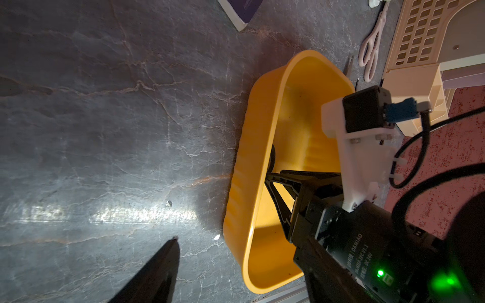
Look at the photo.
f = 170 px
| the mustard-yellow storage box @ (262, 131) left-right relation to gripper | right |
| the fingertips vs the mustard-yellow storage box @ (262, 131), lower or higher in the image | lower |
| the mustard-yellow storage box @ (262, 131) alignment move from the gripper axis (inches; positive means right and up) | (0.8, 1.2) |
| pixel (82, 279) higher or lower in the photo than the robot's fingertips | lower |
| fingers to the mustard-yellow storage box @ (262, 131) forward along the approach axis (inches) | 3.5 |
